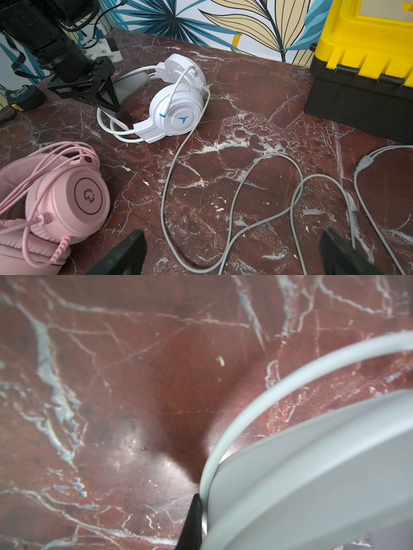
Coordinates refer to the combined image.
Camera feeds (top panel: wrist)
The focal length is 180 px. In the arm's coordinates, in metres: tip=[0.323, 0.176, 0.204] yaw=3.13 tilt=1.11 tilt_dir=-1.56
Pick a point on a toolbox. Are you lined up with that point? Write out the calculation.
Toolbox: pixel (391, 51)
Spot straight below the gripper: (235, 262)
Error right in the picture ≈ 0.207 m
Error up in the picture ≈ 0.200 m
Picture right, in the arm's axes = (cos(yaw), sin(yaw)) = (cos(3.13), sin(3.13)) = (-1.000, 0.012)
Picture up, in the arm's axes = (-sin(yaw), cos(yaw)) = (-0.012, -1.000)
Move = error right × picture right + error up × picture up = 0.207 × (-1.000, 0.012) + 0.200 × (-0.012, -1.000) = (-0.209, -0.198) m
New position = tip + move = (0.323, 0.176) + (-0.209, -0.198) = (0.114, -0.022) m
Length of the move = √((-0.209)² + (-0.198)²) = 0.288 m
Lined up (within 0.02 m)? 0.288 ≥ 0.02, so no
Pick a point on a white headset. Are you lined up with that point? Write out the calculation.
White headset: pixel (175, 110)
Spot straight below the gripper: (235, 262)
Error right in the picture ≈ -0.099 m
Error up in the picture ≈ 0.201 m
Picture right, in the arm's axes = (cos(yaw), sin(yaw)) = (cos(3.13), sin(3.13)) = (-1.000, 0.012)
Picture up, in the arm's axes = (-sin(yaw), cos(yaw)) = (-0.012, -1.000)
Move = error right × picture right + error up × picture up = -0.099 × (-1.000, 0.012) + 0.201 × (-0.012, -1.000) = (0.097, -0.202) m
New position = tip + move = (0.323, 0.176) + (0.097, -0.202) = (0.420, -0.026) m
Length of the move = √(0.097² + (-0.202)²) = 0.224 m
Lined up (within 0.02 m)? 0.224 ≥ 0.02, so no
